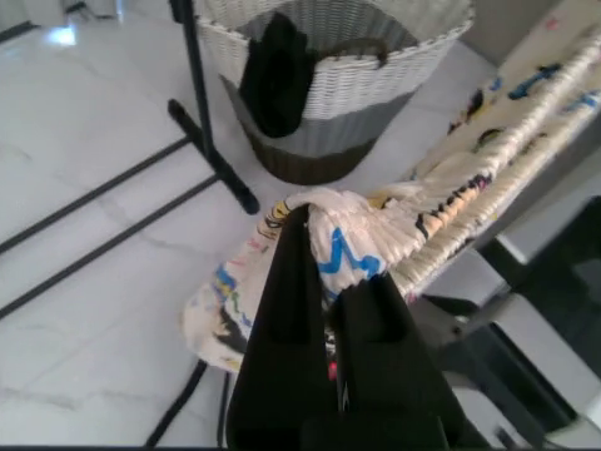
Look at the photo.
How far are the surface at column 158, row 143 and the surface at column 74, row 361 from each other, in cm?
=> 58 cm
Say which is more distant from the camera: the surface at column 74, row 361 or the surface at column 580, row 238.
=> the surface at column 74, row 361
Is the surface at column 565, row 218 nearer the camera than the surface at column 158, row 143, or is it the reverse?
=> the surface at column 565, row 218
how far away is the surface at column 97, row 273 from the camera in this shot
Use cm.
=> 93 cm
The surface at column 159, row 218 vs the surface at column 502, row 321: is the first one farther from the camera? Answer yes or no.
=> yes
How much is the distance from the surface at column 159, row 218 to the surface at column 565, row 218, in cm?
=> 90 cm
